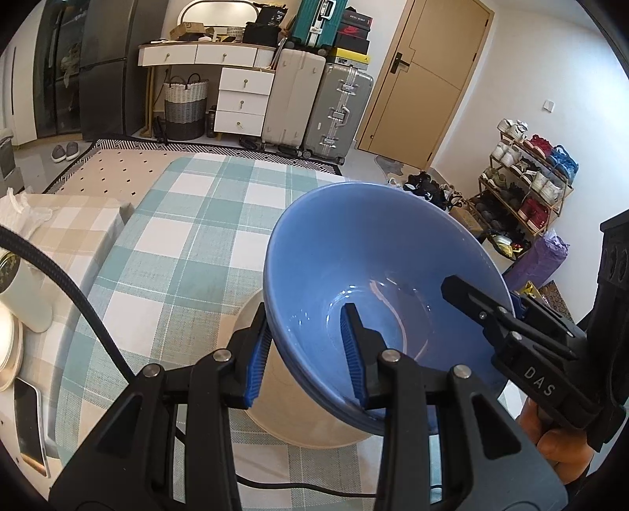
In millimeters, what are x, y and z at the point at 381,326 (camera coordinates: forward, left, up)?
(184, -60, -66)

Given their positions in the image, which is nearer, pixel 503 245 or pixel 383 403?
pixel 383 403

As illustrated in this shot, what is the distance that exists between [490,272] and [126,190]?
1509 millimetres

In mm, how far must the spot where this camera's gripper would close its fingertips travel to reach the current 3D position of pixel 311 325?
31

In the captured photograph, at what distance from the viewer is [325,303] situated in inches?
6.97

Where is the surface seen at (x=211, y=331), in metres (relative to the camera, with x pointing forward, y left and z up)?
(0.265, 0.118, -0.104)

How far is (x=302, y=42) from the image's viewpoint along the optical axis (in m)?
1.236

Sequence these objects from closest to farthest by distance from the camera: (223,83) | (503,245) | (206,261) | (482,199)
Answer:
1. (206,261)
2. (503,245)
3. (223,83)
4. (482,199)

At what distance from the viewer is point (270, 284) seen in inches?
4.02

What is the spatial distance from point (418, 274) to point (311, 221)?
11.1 cm

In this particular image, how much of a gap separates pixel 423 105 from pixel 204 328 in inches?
107.85

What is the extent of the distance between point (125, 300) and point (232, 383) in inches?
10.90

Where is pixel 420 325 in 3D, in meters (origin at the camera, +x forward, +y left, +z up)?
(0.186, -0.098, -0.069)

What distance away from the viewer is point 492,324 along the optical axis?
0.121m

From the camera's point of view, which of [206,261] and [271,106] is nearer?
[206,261]

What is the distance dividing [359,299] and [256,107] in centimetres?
174.3

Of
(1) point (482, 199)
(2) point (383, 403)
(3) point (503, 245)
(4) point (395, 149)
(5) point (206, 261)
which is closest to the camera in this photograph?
(2) point (383, 403)

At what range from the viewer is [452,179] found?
7.597ft

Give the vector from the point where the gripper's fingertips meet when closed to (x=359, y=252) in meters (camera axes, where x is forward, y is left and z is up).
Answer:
(0.061, -0.041, 0.030)

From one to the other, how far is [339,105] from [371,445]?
5.997 ft

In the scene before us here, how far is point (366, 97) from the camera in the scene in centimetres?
147.8

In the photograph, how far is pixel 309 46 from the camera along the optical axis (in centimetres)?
126.0

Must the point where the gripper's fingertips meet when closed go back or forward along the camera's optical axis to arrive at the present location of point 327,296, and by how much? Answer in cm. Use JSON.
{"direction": "forward", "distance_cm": 4.9}

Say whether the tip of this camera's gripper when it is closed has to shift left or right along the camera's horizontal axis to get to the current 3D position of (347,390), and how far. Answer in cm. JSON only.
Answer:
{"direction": "right", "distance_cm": 2.4}

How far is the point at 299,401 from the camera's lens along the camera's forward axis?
0.228 metres

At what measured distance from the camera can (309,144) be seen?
5.775 feet

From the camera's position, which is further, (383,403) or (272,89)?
(272,89)
